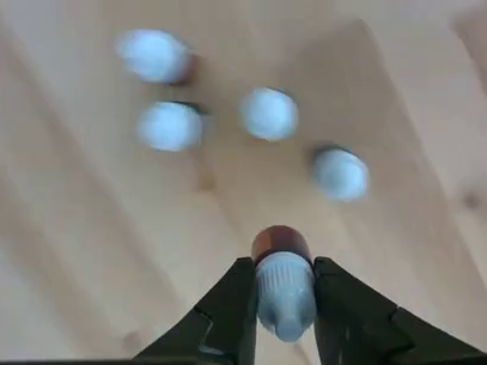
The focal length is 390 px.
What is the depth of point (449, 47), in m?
0.157
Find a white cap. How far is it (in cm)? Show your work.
Location: (268, 108)
Endpoints: (263, 137), (275, 90)
Span in the image = √((275 − 263)² + (137 − 90)²) = 49 px
Physical span ≈ 1.7 cm
Depth = focal length × physical span / span in the image = 390 × 1.7 / 49 = 13.5 cm
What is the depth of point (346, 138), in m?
0.170
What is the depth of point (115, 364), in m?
0.036
